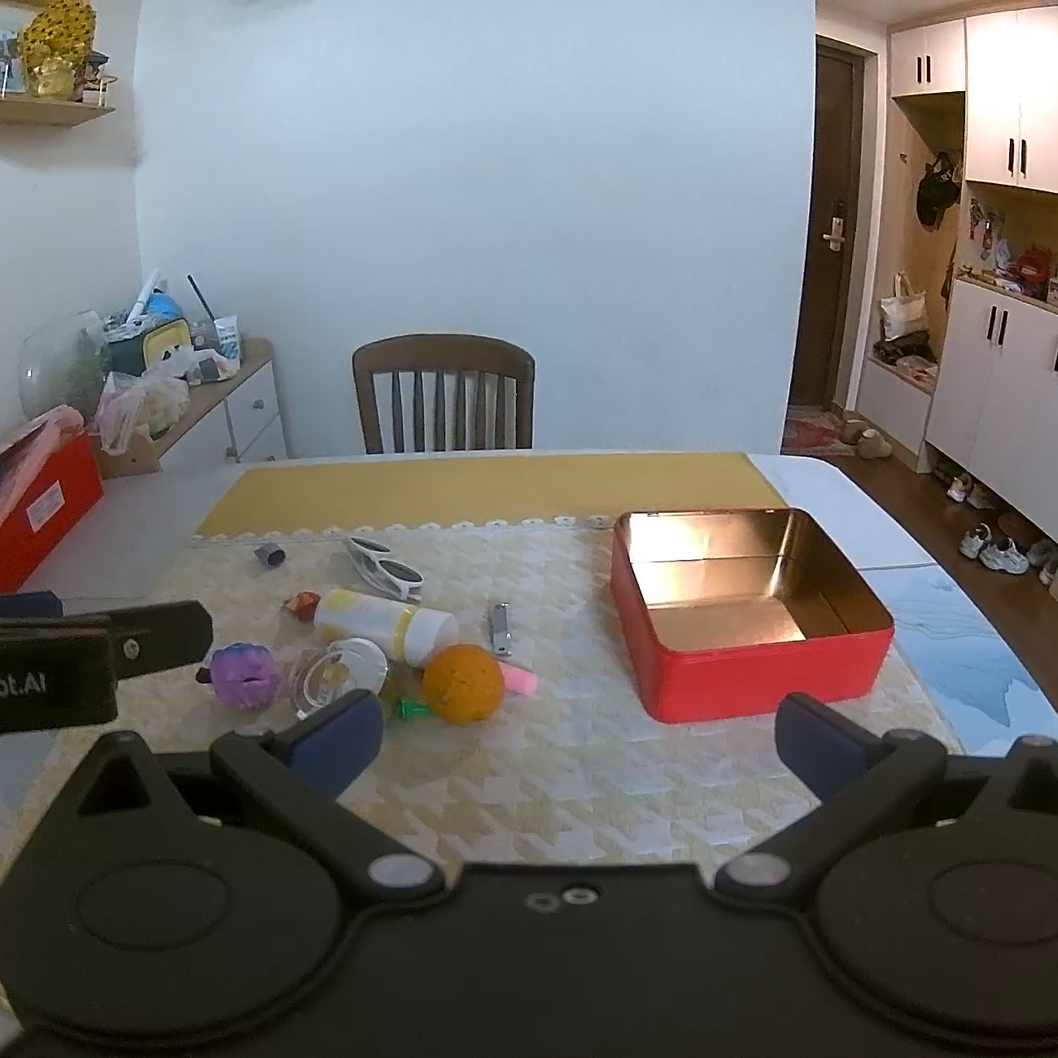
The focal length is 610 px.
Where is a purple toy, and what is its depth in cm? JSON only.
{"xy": [244, 677], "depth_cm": 35.9}
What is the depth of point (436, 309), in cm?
124.9
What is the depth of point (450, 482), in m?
0.68
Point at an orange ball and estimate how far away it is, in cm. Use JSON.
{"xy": [461, 681], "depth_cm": 36.3}
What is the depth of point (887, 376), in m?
2.70
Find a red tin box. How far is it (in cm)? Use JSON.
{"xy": [737, 608], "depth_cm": 51.7}
